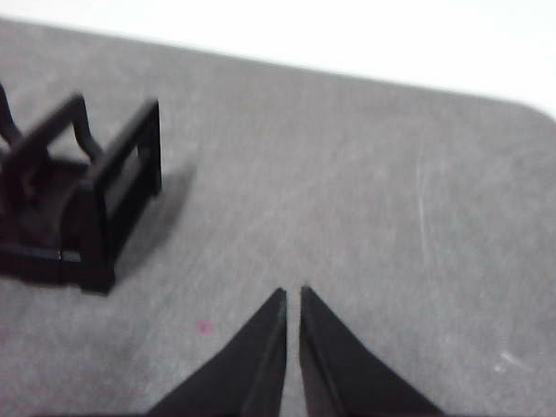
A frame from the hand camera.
Q: What distance separates pixel <520, 240> from the camera?
A: 14.4 in
Q: What depth does the camera see pixel <304, 237> at?
A: 13.0 in
Q: Report the depth value at pixel <513, 323>.
A: 11.2 in
Q: Give the depth of pixel <53, 106> relative to the camera.
A: 17.8 in
Q: Would you say pixel <230, 197> or pixel <535, 404> is farther from the camera?
A: pixel <230, 197>
